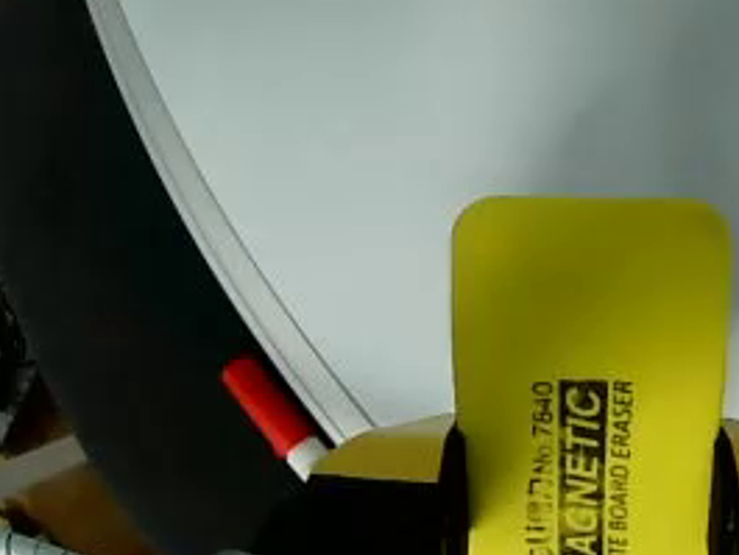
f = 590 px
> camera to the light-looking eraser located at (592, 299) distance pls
The depth is 8.8 cm.
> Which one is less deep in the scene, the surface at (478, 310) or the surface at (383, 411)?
Looks like the surface at (478, 310).
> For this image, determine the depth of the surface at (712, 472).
Close to 8.4 cm.
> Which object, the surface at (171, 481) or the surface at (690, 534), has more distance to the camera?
The farther one is the surface at (171, 481).
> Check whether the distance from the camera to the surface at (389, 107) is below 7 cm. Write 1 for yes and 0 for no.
0
